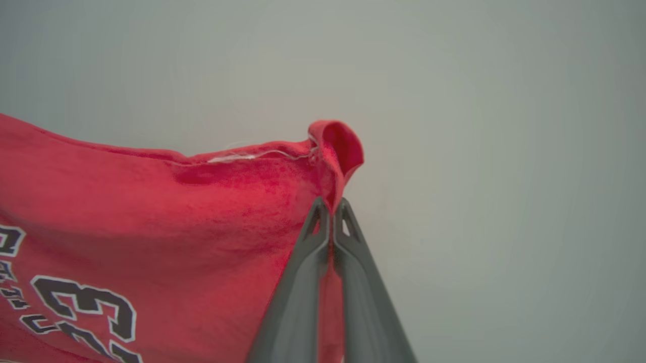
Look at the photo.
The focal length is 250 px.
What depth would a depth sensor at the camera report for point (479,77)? 24.7 cm.
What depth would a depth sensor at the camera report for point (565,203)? 25.5 cm.
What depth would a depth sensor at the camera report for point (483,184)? 26.9 cm.
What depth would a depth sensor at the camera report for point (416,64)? 25.6 cm.
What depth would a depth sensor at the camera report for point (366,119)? 27.7 cm.
